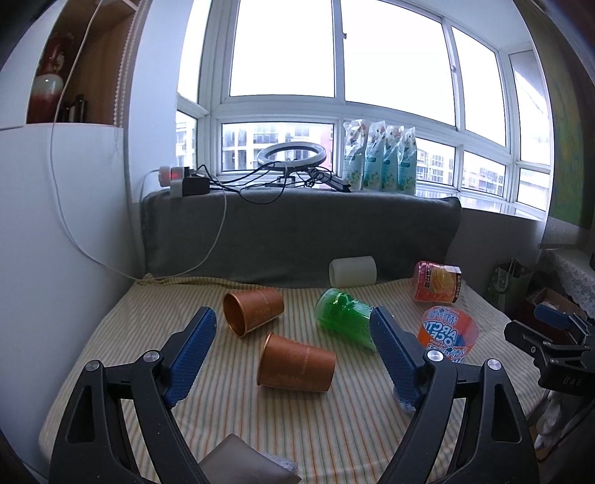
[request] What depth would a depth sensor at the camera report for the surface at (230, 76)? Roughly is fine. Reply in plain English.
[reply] 971mm or so.
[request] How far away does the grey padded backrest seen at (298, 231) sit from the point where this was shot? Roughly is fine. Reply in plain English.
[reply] It's about 498mm away.
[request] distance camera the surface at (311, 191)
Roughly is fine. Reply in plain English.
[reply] Roughly 487mm.
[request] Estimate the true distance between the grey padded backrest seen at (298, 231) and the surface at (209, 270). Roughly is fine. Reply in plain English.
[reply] About 226mm.
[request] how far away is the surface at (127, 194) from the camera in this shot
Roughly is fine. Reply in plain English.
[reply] Approximately 461mm.
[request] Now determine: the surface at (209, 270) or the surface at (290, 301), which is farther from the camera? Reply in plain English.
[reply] The surface at (209, 270) is the farther one.
